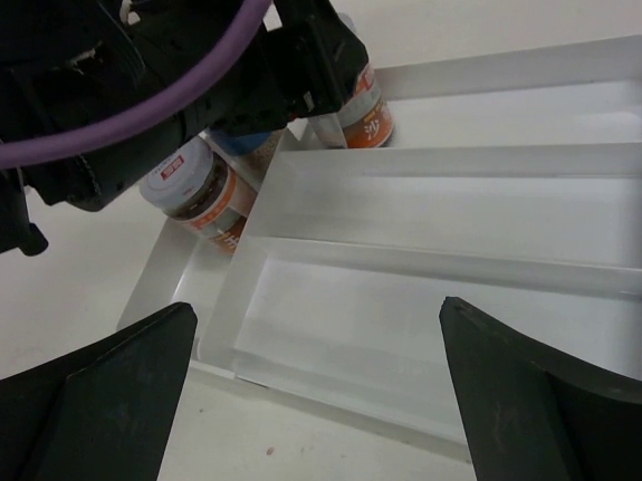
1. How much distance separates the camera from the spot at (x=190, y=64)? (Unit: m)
0.196
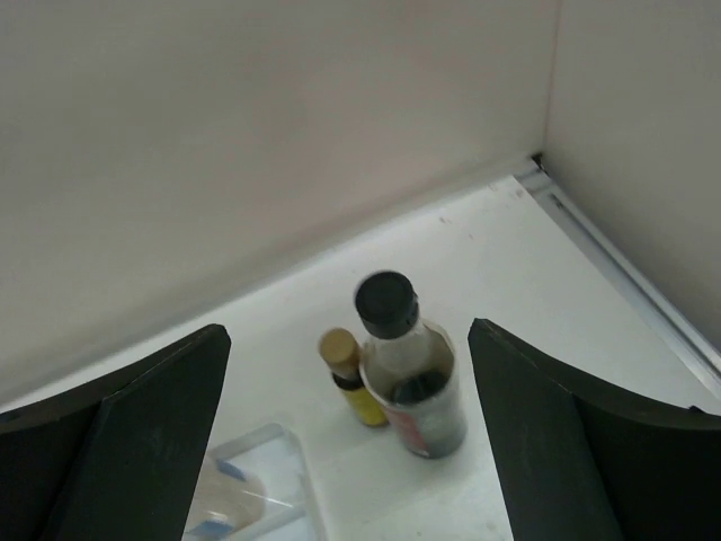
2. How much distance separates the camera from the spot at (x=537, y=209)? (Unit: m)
0.541
